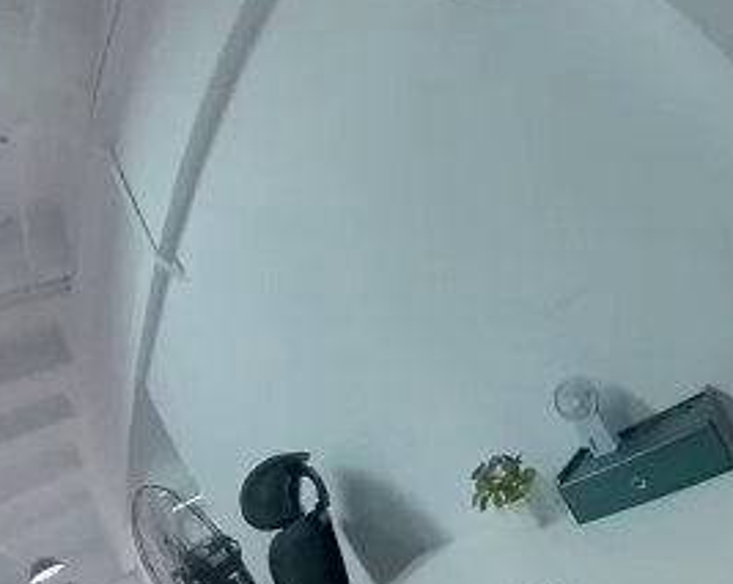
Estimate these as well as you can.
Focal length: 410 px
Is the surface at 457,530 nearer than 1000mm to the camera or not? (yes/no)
Yes.

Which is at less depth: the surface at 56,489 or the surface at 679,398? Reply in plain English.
The surface at 679,398 is nearer the lens.

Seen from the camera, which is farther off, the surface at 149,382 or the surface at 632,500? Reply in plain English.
The surface at 149,382, by depth.

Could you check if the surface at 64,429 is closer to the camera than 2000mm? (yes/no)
No.

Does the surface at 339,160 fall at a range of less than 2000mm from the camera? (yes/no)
Yes.

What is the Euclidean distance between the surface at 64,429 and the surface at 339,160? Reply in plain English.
Around 4378mm.

